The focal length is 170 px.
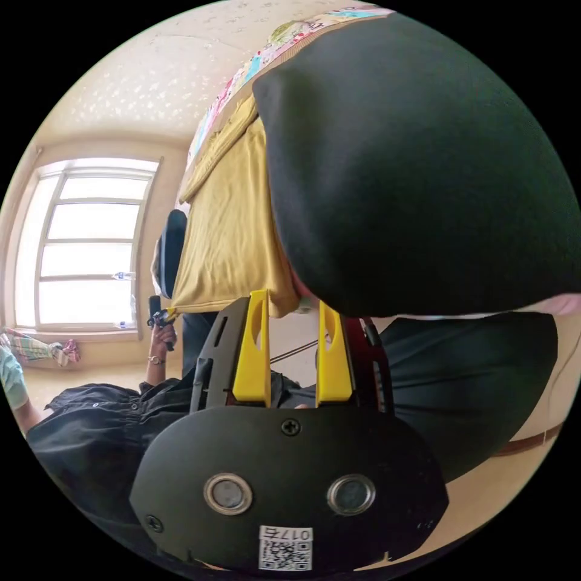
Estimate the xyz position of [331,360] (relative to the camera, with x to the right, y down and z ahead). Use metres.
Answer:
(0.018, 0.029, 0.072)

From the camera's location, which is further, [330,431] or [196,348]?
[196,348]

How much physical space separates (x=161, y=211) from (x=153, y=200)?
19.1 cm

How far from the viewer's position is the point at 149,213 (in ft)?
4.467

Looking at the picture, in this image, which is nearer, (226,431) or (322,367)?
(226,431)

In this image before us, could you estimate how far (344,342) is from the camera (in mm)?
79

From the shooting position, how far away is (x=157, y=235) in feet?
4.774

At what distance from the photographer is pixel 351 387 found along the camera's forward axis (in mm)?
61

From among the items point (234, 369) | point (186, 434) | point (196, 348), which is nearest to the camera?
point (186, 434)

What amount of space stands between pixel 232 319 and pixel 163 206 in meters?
2.188

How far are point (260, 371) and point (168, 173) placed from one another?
7.941ft

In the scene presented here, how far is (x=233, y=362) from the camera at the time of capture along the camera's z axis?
0.070 m

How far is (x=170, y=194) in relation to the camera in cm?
143.9

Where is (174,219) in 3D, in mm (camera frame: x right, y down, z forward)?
(-573, -373, 668)

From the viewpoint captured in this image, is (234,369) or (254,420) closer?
(254,420)

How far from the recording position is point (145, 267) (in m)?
1.438

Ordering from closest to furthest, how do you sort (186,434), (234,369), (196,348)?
1. (186,434)
2. (234,369)
3. (196,348)

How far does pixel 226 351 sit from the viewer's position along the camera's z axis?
0.075 metres

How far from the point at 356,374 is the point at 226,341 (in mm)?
63

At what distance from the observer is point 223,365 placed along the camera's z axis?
0.227 feet

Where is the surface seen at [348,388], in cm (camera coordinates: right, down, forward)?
(2.3, 3.7, 6.1)

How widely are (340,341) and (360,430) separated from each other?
4.3cm

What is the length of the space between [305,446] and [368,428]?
2.1 cm
